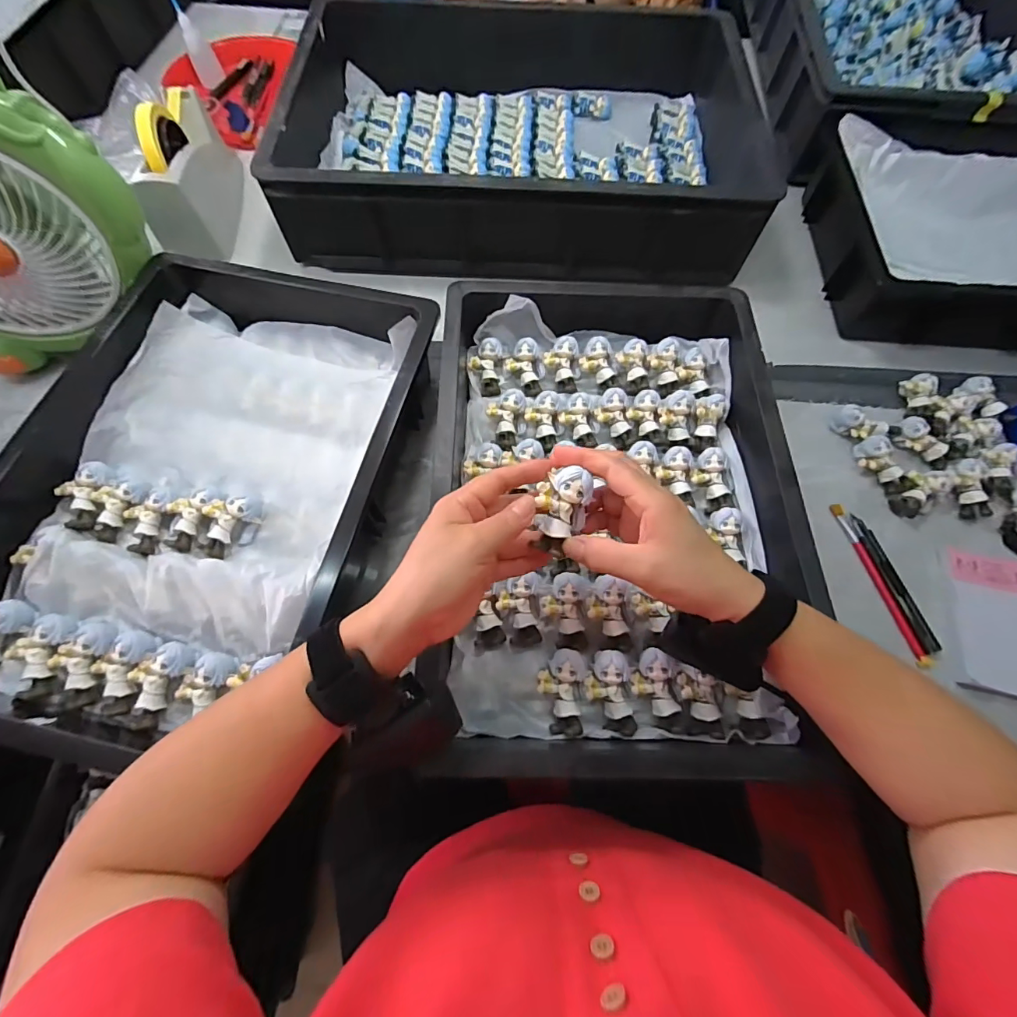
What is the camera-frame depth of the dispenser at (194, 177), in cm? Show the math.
Opposite edges: (188, 89), (188, 256)
Real span parallel to the image plane ≈ 21.4 cm
Apparent span = 256 - 89 = 167 px
Focal length ≈ 460 px
Distance = focal length · real span / apparent span = 460 · 21.4 / 167 = 58.9 cm
